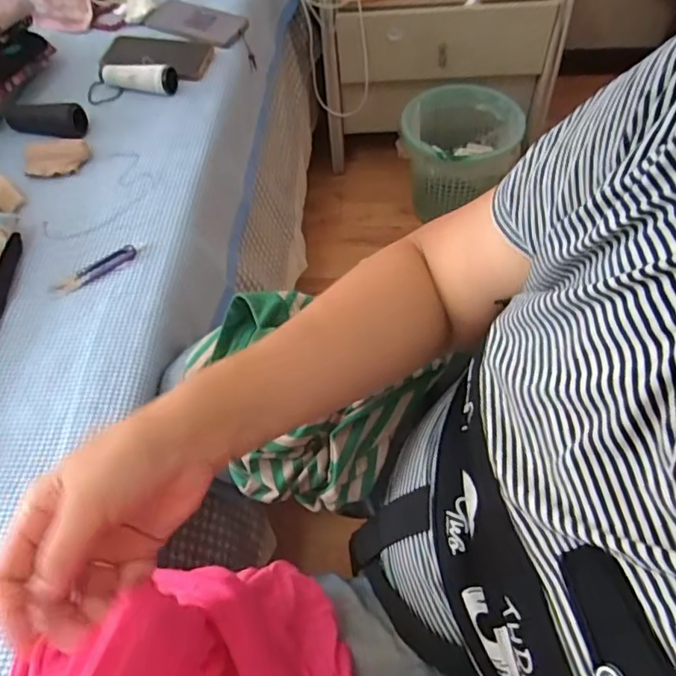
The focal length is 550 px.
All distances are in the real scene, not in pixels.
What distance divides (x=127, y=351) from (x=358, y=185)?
0.920 metres

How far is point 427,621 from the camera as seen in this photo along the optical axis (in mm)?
401

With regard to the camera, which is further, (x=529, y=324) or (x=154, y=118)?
(x=154, y=118)

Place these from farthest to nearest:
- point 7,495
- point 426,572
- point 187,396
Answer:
point 7,495 > point 426,572 > point 187,396

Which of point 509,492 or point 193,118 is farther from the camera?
point 193,118

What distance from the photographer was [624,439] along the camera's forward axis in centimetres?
25.0

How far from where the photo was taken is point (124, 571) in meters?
0.307

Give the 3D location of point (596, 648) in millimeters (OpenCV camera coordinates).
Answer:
(114, 137, 243)

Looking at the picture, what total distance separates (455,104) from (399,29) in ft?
0.652

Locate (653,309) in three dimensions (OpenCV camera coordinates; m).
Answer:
(0.138, -0.013, 0.242)

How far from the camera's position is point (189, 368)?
0.530 m

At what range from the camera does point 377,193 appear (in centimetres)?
135.1

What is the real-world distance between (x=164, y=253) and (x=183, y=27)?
1.478 feet

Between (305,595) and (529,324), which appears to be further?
(305,595)

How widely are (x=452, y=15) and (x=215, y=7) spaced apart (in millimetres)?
481

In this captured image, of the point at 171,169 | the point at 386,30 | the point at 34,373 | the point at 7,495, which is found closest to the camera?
the point at 7,495

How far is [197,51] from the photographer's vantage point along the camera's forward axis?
0.866 meters

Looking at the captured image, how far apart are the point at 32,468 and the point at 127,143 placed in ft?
1.471

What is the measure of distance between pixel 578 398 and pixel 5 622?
11.61 inches

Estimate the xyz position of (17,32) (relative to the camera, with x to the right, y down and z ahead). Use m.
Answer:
(-0.449, -0.428, 0.774)

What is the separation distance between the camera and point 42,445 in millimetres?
518

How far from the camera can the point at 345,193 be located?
1.362m

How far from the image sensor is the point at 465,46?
1.143 meters
